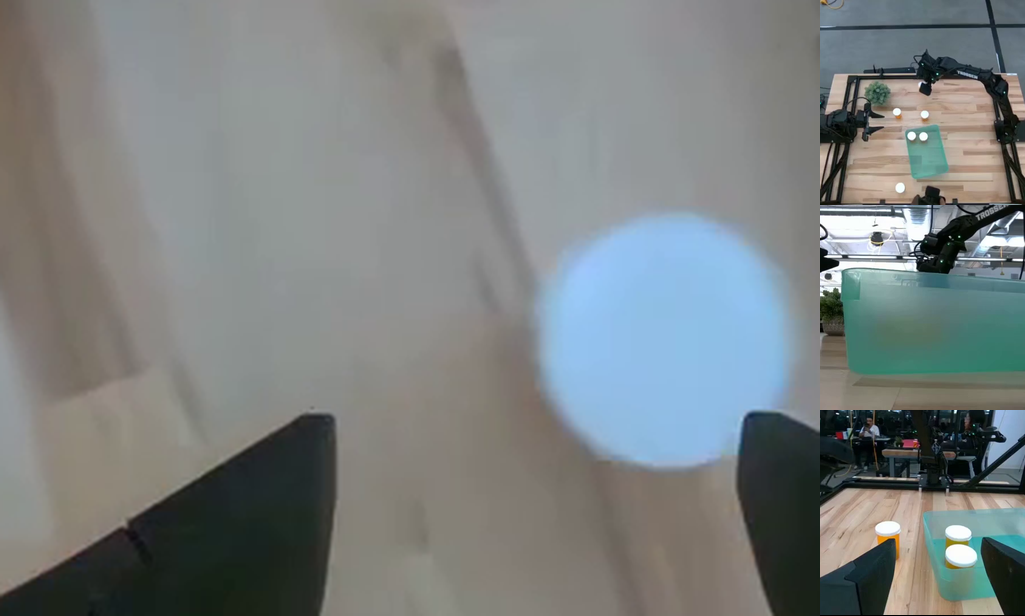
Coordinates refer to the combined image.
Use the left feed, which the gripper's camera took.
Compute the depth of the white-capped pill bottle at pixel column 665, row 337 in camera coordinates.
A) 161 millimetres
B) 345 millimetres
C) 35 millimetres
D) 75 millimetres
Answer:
A
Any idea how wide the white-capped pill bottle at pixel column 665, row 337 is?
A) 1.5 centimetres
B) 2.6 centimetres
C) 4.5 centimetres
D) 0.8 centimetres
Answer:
C
